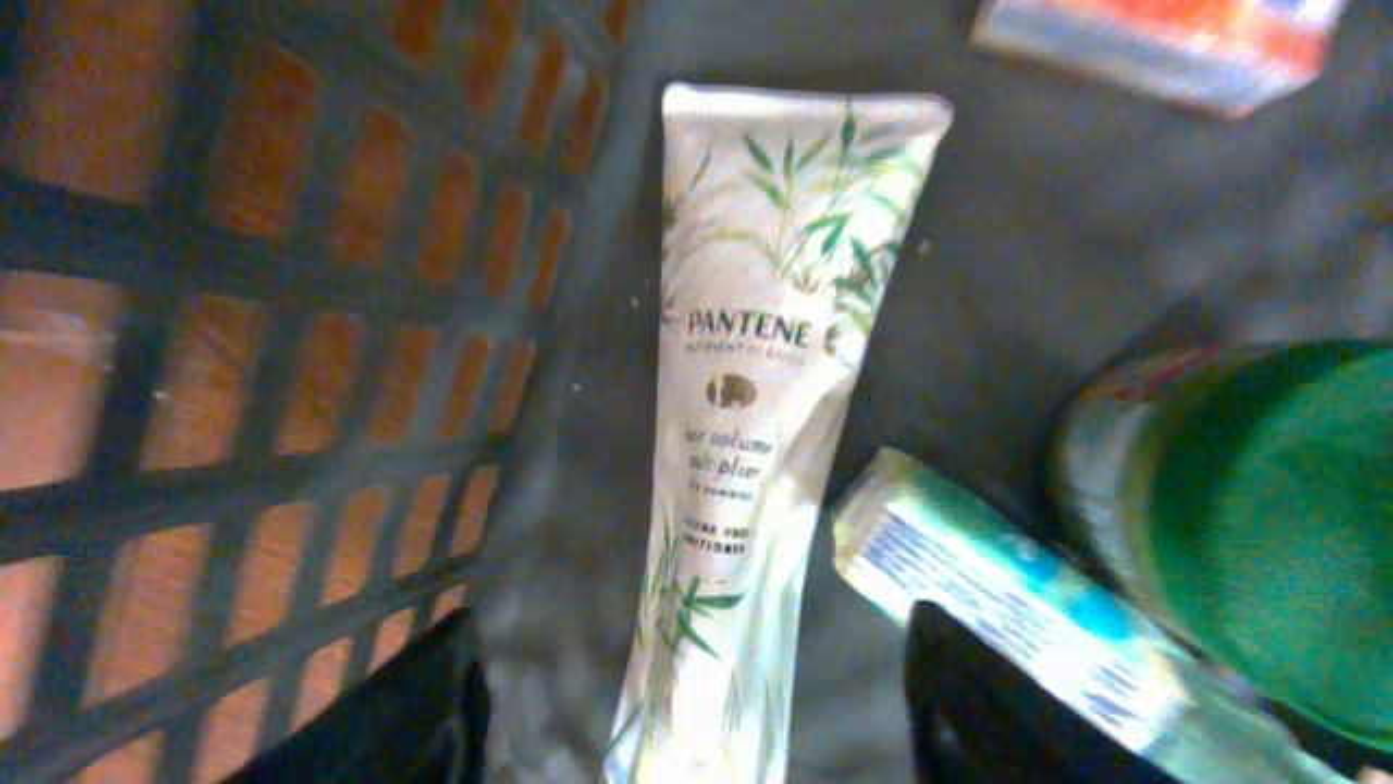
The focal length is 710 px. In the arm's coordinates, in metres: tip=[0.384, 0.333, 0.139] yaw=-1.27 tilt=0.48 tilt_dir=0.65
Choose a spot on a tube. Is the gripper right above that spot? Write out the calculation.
Tube: at (795, 166)
Spot straight below the gripper: (763, 506)
Offset right in the image ≈ 0.009 m
Offset up in the image ≈ 0.090 m
Image right, in the arm's axes = (cos(yaw), sin(yaw)) = (cos(-1.27), sin(-1.27)) = (0.296, -0.955)
Image up, in the arm's axes = (-sin(yaw), cos(yaw)) = (0.955, 0.296)
Move = offset right · image right + offset up · image up = 0.009 · (0.296, -0.955) + 0.090 · (0.955, 0.296) = (0.089, 0.018) m
Goal = tip + move = (0.384, 0.333) + (0.089, 0.018) = (0.473, 0.351) m
Distance to move = √(0.089² + 0.018²) = 0.091 m
Lined up (within 0.02 m)? 0.091 ≥ 0.02, so no
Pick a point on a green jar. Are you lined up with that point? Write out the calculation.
Green jar: at (1222, 458)
Spot straight below the gripper: (763, 506)
Offset right in the image ≈ 0.079 m
Offset up in the image ≈ 0.025 m
Image right, in the arm's axes = (cos(yaw), sin(yaw)) = (cos(-1.27), sin(-1.27)) = (0.296, -0.955)
Image up, in the arm's axes = (-sin(yaw), cos(yaw)) = (0.955, 0.296)
Move = offset right · image right + offset up · image up = 0.079 · (0.296, -0.955) + 0.025 · (0.955, 0.296) = (0.047, -0.068) m
Goal = tip + move = (0.384, 0.333) + (0.047, -0.068) = (0.431, 0.265) m
Distance to move = √(0.047² + (-0.068)²) = 0.083 m
Lined up (within 0.02 m)? 0.083 ≥ 0.02, so no
